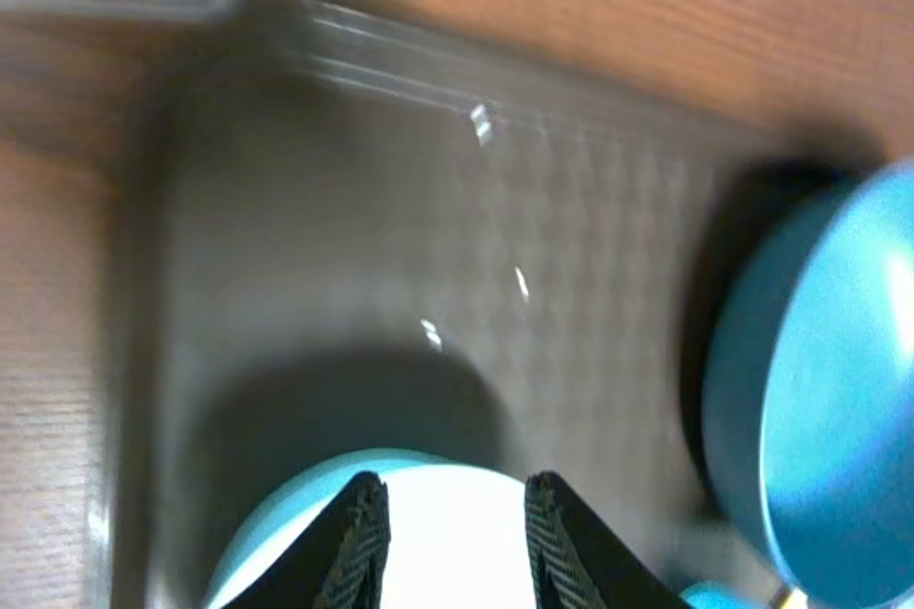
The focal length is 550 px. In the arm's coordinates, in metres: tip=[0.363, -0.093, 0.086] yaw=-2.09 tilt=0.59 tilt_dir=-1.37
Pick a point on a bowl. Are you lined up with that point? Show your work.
Bowl: at (845, 416)
Spot straight below the gripper: (322, 388)
Gap right in the picture ≈ 0.287 m
Gap up in the picture ≈ -0.042 m
Picture right, in the arm's axes = (cos(yaw), sin(yaw)) = (cos(-2.09), sin(-2.09)) = (-0.496, -0.868)
Picture up, in the arm's axes = (-sin(yaw), cos(yaw)) = (0.868, -0.496)
Move = gap right · picture right + gap up · picture up = 0.287 · (-0.496, -0.868) + (-0.042) · (0.868, -0.496) = (-0.179, -0.228) m
Target = tip + move = (0.363, -0.093) + (-0.179, -0.228) = (0.184, -0.321) m
Length of the move = √((-0.179)² + (-0.228)²) = 0.290 m
Lined up (within 0.02 m)? 0.290 ≥ 0.02, so no
